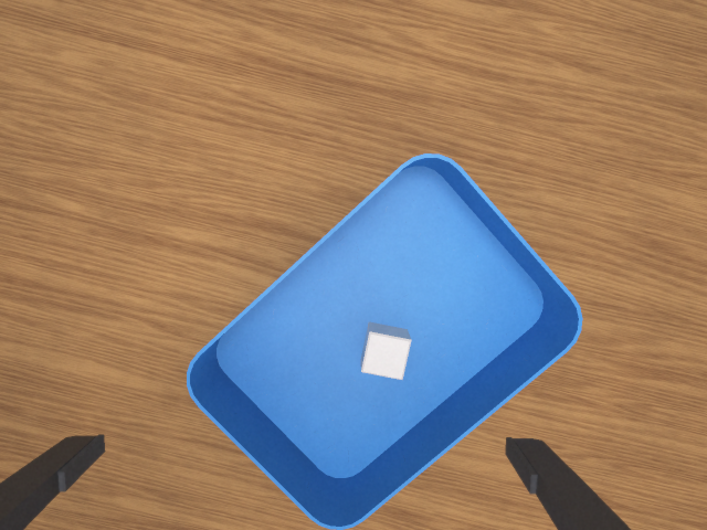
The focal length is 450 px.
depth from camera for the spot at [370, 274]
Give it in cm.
Estimated at 29 centimeters.

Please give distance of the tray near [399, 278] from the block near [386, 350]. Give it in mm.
Estimated: 48 millimeters.

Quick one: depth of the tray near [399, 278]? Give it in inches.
It's 11 inches away.

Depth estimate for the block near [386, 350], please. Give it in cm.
Approximately 27 centimeters.

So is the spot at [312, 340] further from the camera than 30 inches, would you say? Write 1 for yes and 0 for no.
0

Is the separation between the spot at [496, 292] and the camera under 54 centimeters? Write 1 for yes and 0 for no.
1

